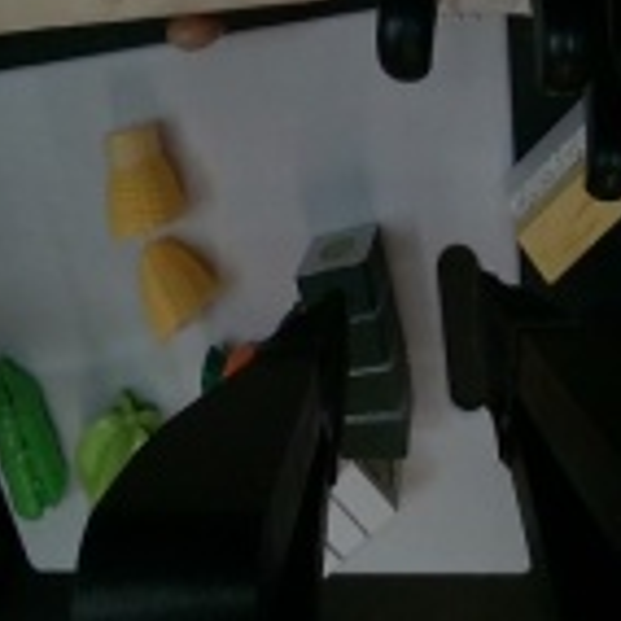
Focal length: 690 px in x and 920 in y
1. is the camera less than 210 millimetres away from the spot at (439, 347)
No.
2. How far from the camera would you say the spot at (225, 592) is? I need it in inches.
2.9
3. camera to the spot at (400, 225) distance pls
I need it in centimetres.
35.6
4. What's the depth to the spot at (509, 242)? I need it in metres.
0.346
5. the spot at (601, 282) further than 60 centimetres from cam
No.
